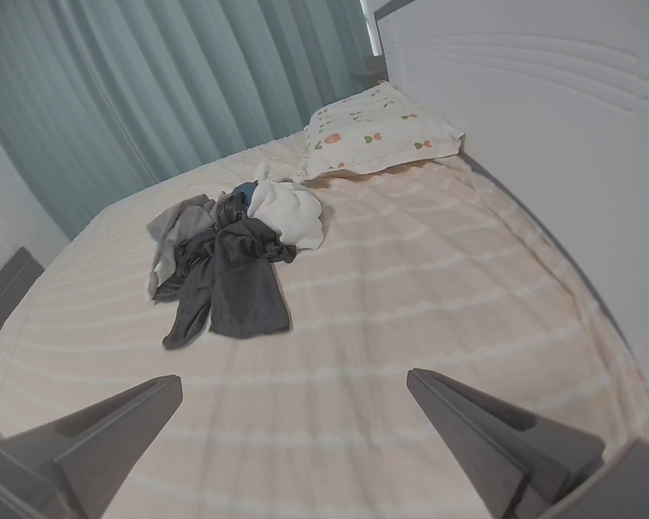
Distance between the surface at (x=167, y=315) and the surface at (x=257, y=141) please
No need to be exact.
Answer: 1379 millimeters
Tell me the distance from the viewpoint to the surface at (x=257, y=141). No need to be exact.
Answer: 1478 millimeters
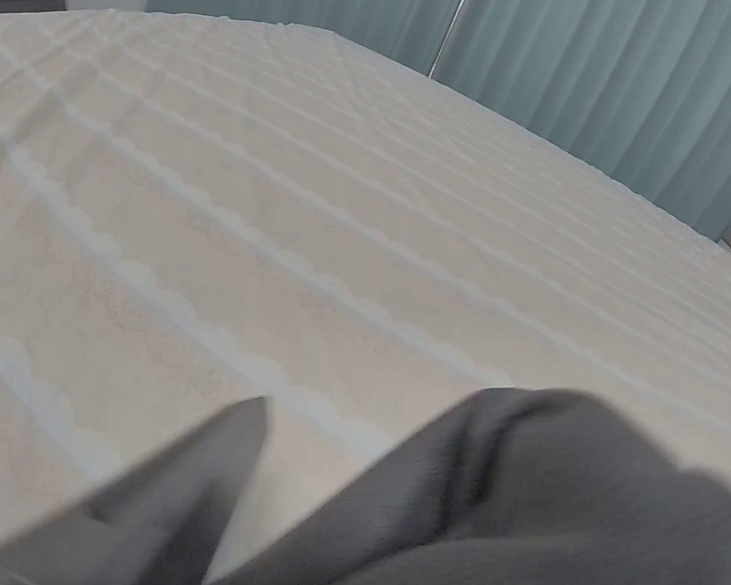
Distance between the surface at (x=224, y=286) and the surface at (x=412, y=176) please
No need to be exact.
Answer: 267 millimeters
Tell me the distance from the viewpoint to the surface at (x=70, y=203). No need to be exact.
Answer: 196 millimeters
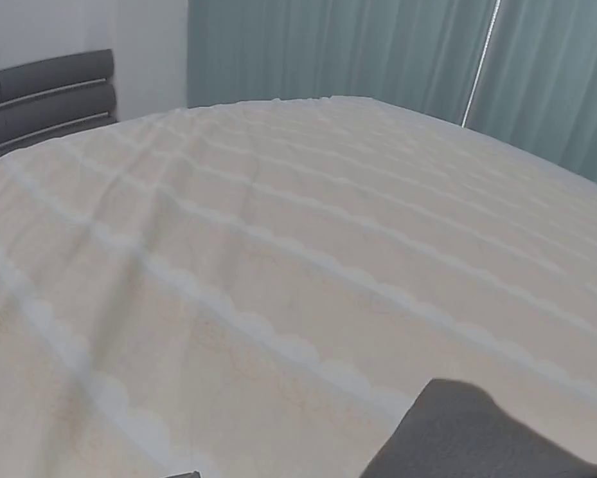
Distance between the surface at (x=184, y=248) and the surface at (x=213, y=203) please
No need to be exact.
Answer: 73 millimeters
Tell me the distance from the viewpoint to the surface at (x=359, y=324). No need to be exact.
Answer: 179 millimeters
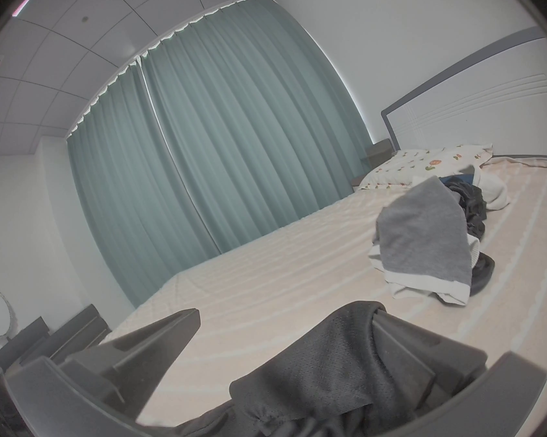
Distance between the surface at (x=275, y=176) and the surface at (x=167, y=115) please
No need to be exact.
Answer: 1215 millimeters
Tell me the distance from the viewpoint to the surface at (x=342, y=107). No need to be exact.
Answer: 1313 millimeters
